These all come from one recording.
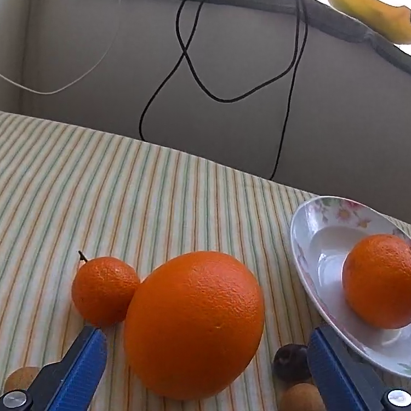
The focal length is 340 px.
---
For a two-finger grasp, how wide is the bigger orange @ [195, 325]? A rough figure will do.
I'd put it at 0.06 meters.

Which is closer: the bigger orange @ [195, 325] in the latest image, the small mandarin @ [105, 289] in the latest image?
That's the bigger orange.

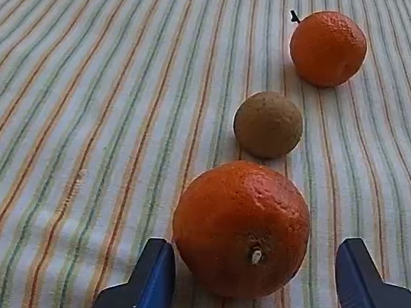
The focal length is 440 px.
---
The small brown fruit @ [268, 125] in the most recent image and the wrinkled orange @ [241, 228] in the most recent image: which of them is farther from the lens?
My answer is the small brown fruit.

